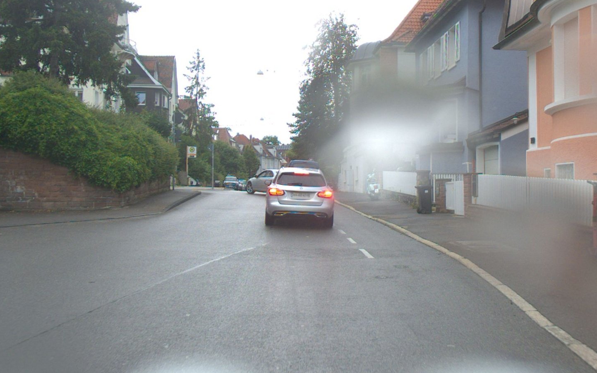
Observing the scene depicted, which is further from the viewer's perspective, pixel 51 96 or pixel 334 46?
pixel 334 46

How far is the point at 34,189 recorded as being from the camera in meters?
22.5

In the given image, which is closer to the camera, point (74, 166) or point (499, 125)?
point (74, 166)

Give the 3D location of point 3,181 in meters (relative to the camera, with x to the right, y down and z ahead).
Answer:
(-9.69, -0.16, 22.44)

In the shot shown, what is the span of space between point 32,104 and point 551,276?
706 inches

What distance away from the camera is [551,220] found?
13.6 m

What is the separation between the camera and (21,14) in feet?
92.9

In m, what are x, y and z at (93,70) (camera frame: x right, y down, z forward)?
(-8.69, -4.71, 28.61)

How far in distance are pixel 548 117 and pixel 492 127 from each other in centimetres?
638

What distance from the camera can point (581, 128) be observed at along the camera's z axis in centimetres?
1449

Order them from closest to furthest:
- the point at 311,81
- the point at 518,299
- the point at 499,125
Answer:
the point at 518,299 → the point at 499,125 → the point at 311,81

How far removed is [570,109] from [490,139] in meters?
9.04

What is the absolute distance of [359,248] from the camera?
12788 mm

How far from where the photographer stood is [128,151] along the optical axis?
2342cm

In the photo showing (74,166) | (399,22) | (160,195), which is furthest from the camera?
(399,22)

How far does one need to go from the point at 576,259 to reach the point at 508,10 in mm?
10893

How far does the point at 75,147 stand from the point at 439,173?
13.1 metres

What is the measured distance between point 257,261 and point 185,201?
1630 cm

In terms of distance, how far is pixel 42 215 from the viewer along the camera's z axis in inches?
792

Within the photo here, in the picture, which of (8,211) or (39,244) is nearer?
(39,244)

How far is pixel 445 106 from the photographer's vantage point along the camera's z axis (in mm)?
27022

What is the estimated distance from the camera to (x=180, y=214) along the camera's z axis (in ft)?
67.2

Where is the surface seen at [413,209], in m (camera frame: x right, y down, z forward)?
(4.09, 0.79, 23.57)
